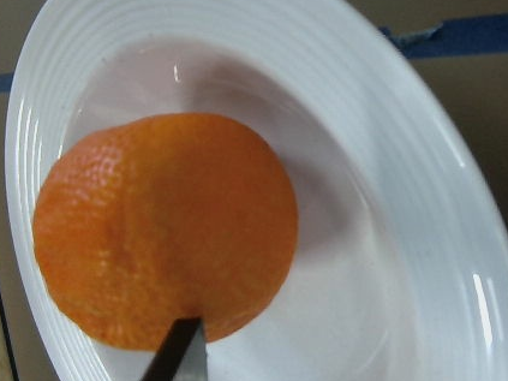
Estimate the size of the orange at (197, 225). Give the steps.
Actual size ≈ 7.4 cm
Edge pixels: (35, 250), (296, 211)
Apparent size = √((296 − 35)² + (250 − 211)²) = 264 px
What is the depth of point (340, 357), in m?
0.188
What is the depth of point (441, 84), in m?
0.155
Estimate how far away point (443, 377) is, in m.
0.143
